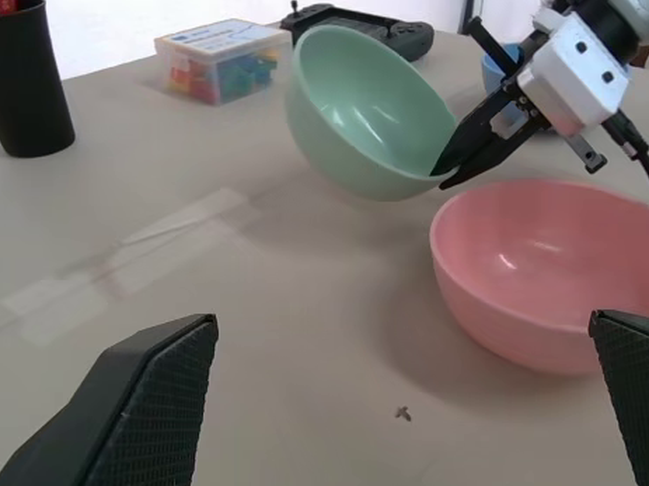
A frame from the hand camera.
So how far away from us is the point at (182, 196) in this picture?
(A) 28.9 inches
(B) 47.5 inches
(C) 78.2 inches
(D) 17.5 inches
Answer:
(D)
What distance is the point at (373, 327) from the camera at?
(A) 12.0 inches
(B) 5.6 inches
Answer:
(A)
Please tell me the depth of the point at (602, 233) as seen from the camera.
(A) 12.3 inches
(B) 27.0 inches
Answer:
(A)
